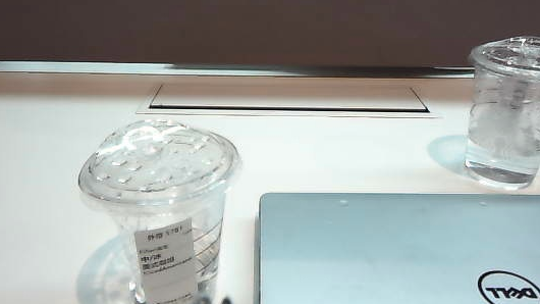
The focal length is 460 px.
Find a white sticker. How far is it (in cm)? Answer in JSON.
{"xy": [165, 249], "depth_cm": 26.8}
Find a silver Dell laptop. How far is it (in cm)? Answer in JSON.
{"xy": [476, 269], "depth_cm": 32.4}
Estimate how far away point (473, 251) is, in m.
0.340
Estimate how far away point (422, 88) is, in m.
0.701
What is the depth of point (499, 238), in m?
0.354
